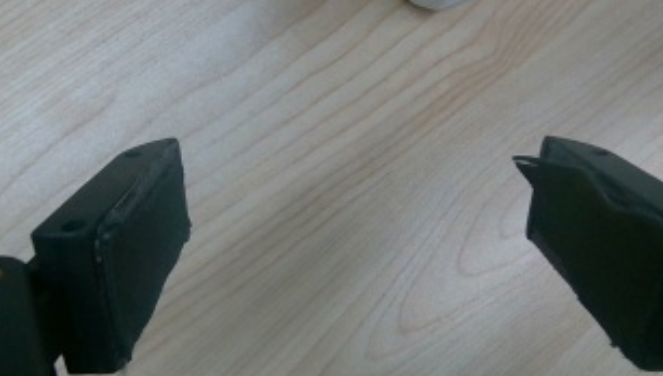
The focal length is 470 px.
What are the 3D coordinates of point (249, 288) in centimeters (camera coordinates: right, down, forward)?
(-2.9, 3.5, 16.7)

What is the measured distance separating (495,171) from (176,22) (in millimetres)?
136

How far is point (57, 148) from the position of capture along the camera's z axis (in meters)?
0.17

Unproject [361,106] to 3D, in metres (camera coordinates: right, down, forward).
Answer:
(0.012, -0.031, 0.180)

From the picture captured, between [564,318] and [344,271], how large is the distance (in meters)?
0.09

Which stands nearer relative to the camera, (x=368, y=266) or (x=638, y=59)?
(x=368, y=266)

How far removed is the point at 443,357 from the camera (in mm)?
170

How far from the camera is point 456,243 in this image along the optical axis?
0.18m

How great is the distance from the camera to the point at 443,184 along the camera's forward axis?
7.06 inches

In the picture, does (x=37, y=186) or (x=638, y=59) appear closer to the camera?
(x=37, y=186)

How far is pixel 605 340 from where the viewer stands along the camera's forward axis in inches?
6.98

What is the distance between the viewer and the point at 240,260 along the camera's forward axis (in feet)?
0.55

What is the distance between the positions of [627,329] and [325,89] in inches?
5.06

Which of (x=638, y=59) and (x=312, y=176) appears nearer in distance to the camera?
(x=312, y=176)

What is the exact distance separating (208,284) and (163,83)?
0.250 ft

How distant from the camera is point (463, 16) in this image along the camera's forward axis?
190 mm

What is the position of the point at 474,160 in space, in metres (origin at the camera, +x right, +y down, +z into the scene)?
(0.055, -0.011, 0.182)

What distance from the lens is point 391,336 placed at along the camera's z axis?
0.17 meters

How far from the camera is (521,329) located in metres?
0.17

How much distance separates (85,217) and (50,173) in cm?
11.1

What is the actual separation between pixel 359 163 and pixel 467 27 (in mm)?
73
